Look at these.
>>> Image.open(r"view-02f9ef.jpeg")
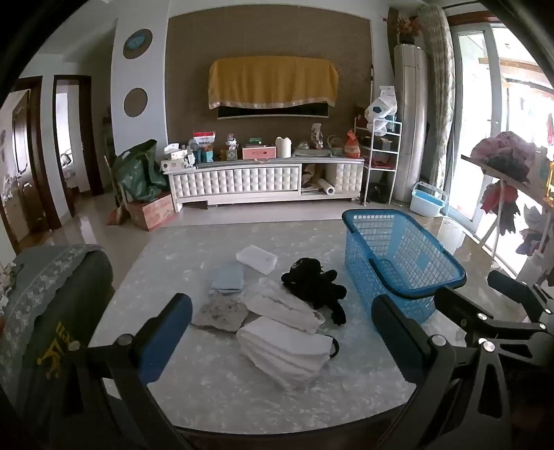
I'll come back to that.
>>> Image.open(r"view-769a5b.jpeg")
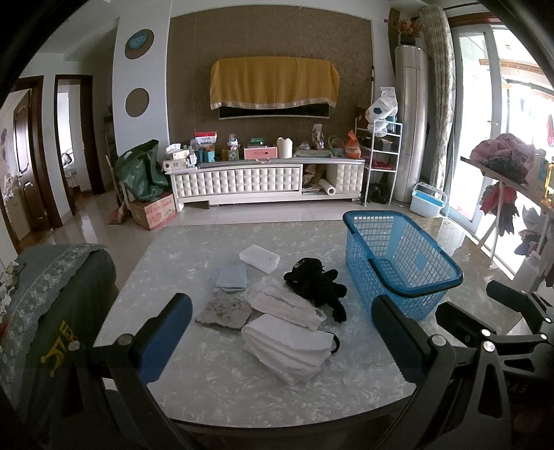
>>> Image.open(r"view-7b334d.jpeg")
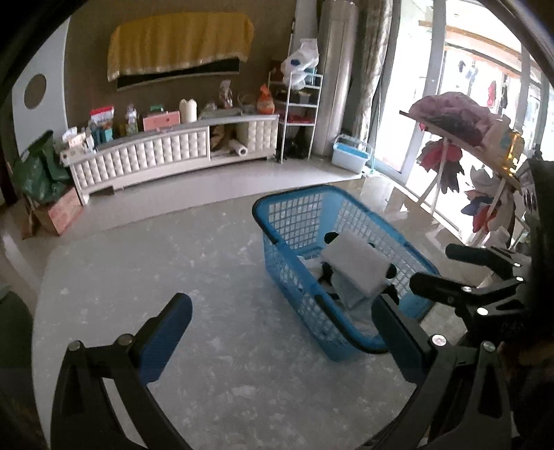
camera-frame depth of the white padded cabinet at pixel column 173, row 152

136.8 cm

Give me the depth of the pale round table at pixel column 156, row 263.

37.0 cm

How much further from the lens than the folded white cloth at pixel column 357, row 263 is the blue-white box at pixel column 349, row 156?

152.0 cm

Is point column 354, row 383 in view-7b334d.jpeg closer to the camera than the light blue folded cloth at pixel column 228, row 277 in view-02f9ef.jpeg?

yes

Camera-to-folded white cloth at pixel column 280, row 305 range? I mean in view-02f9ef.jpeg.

37.4 cm

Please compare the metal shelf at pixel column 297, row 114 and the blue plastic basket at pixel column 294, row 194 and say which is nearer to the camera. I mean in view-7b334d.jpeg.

the blue plastic basket

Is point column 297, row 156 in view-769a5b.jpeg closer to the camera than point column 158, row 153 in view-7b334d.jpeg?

no

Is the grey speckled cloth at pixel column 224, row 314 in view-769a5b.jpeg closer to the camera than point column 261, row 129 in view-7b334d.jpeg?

yes

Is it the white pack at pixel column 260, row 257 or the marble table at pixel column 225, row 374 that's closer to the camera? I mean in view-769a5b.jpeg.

the marble table

